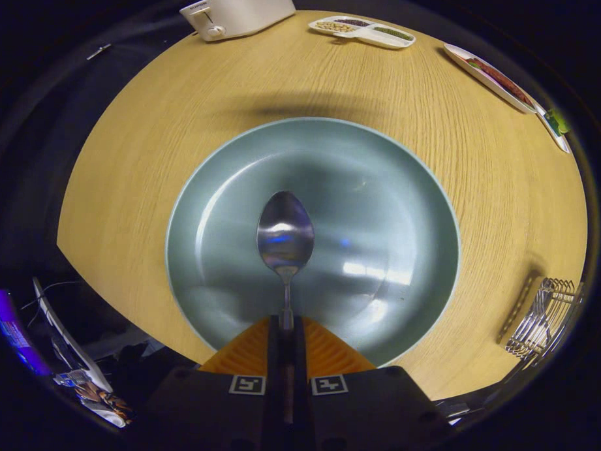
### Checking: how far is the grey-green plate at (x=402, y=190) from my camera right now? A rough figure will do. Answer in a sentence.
The camera is 0.14 metres from the grey-green plate at (x=402, y=190).

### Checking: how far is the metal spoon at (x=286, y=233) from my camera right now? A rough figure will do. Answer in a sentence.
The camera is 0.14 metres from the metal spoon at (x=286, y=233).

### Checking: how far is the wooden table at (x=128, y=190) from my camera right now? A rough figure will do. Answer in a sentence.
The camera is 0.18 metres from the wooden table at (x=128, y=190).

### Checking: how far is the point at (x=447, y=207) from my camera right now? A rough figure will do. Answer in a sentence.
The camera is 0.12 metres from the point at (x=447, y=207).

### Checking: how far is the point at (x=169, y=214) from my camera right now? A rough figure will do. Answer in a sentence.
The camera is 0.17 metres from the point at (x=169, y=214).

